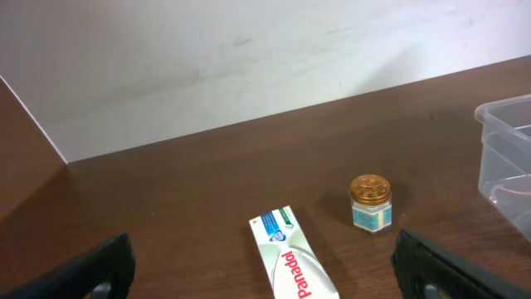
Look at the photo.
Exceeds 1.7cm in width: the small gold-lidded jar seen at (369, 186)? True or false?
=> True.
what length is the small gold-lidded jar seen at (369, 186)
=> Somewhere around 6.1cm.
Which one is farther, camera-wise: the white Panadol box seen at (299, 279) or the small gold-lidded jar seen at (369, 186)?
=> The small gold-lidded jar is further away.
